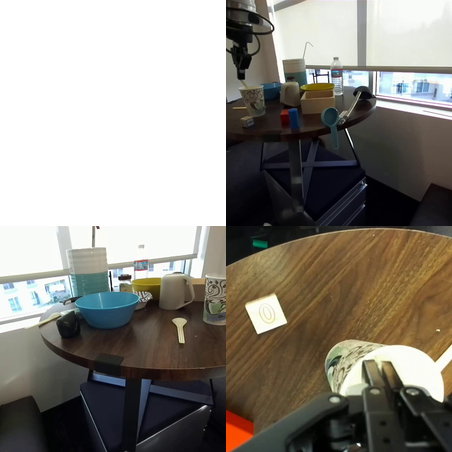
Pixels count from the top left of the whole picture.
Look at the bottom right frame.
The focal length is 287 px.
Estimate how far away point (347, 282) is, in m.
0.319
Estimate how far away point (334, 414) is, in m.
0.113
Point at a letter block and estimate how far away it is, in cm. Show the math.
Position in the image: (267, 313)
Endpoints: (259, 298), (272, 329)
Size in the image = sqrt((272 - 259)^2 + (329 - 298)^2) = 34 px
Real size ≈ 3.2 cm
Distance from the camera = focal length * real size / size in the image = 287 * 3.2 / 34 = 27.0 cm
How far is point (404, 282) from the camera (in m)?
0.333
